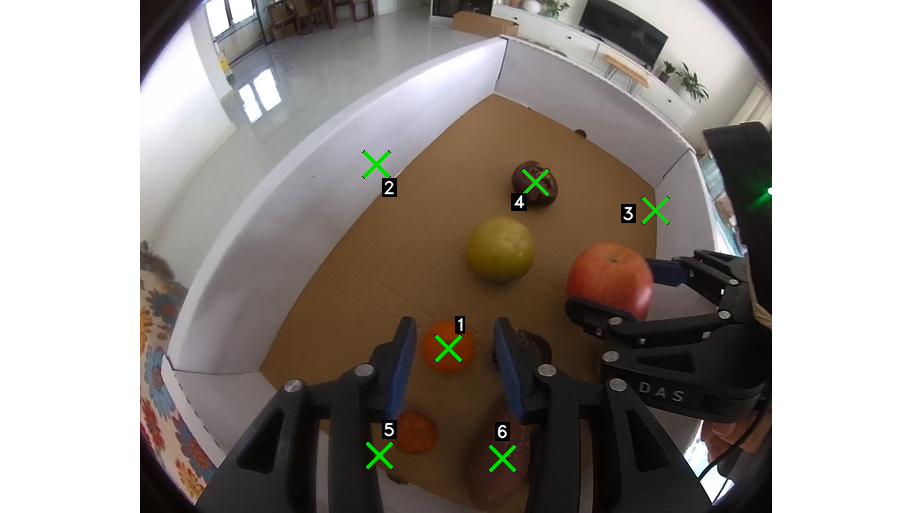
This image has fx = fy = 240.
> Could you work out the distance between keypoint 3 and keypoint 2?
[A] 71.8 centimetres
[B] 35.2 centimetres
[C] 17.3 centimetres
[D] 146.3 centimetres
B
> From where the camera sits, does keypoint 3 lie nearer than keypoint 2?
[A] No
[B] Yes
A
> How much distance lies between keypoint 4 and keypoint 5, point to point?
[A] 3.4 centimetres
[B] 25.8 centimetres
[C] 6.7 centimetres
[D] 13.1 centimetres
B
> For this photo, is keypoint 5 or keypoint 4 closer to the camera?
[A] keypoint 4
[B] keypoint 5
B
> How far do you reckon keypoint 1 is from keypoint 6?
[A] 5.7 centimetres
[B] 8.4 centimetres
B
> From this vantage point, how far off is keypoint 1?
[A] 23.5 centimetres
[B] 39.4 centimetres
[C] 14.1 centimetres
C
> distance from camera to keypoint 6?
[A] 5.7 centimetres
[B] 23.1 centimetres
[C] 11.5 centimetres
C
